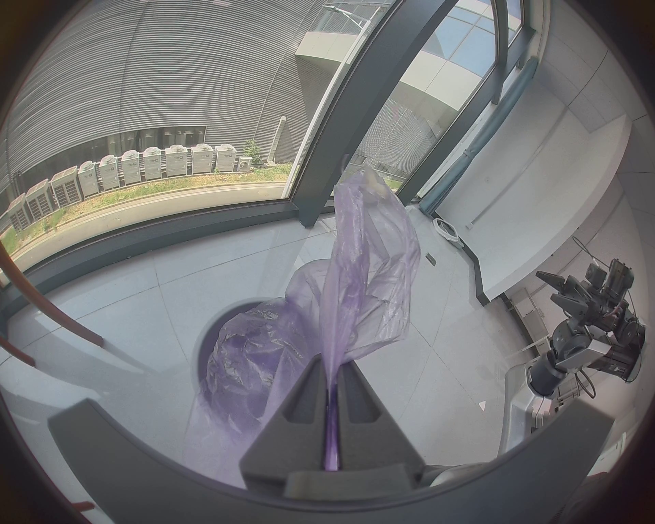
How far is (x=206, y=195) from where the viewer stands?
0.526 meters

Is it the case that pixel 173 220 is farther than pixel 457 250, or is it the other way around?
pixel 457 250

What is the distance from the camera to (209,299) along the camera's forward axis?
44.0 centimetres

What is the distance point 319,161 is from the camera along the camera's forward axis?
65.7 centimetres

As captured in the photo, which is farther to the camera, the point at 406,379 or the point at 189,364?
the point at 406,379

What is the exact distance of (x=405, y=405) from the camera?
49.1cm

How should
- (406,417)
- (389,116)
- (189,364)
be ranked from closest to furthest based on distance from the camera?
(189,364)
(406,417)
(389,116)

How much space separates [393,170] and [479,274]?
1695 mm

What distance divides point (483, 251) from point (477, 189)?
36.10 inches

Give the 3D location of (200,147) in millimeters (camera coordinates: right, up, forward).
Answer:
(-372, 334, 390)

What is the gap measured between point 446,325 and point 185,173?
138.9 cm

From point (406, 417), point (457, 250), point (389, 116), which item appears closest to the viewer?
point (406, 417)

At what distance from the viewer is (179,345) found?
1.088 ft

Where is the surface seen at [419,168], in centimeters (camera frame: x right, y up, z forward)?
(92.6, 95.0, 153.6)

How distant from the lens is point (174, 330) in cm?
34.3

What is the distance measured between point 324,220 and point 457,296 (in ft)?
3.913

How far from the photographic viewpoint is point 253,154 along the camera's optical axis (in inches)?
21.09

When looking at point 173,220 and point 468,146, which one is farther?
point 468,146

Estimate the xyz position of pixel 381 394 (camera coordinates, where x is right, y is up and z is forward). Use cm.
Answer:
(17.9, -43.8, 48.9)

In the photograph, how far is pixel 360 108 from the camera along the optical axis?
0.481 meters

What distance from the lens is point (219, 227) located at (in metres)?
0.561

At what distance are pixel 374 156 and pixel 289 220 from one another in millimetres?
678

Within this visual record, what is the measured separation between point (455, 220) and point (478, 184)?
0.649 m
